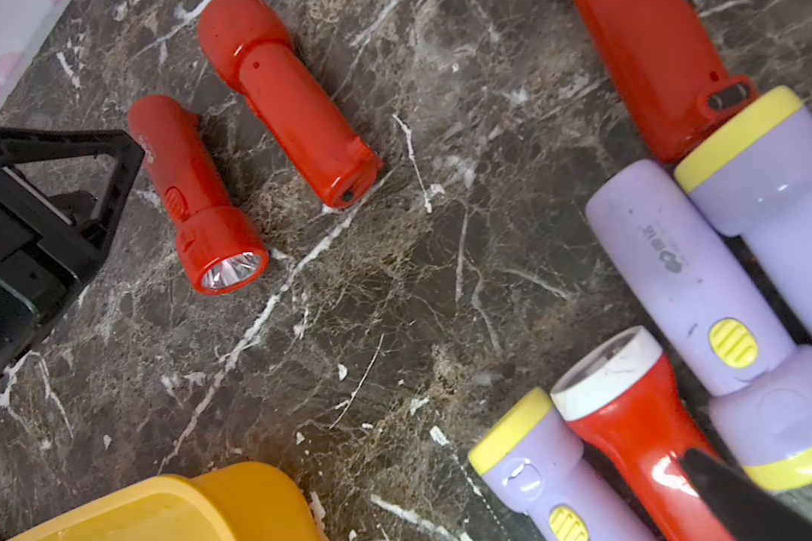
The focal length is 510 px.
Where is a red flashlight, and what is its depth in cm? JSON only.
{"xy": [245, 37], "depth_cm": 26.0}
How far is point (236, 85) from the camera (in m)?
0.273
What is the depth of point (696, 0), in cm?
20.7
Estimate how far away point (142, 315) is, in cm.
33.9
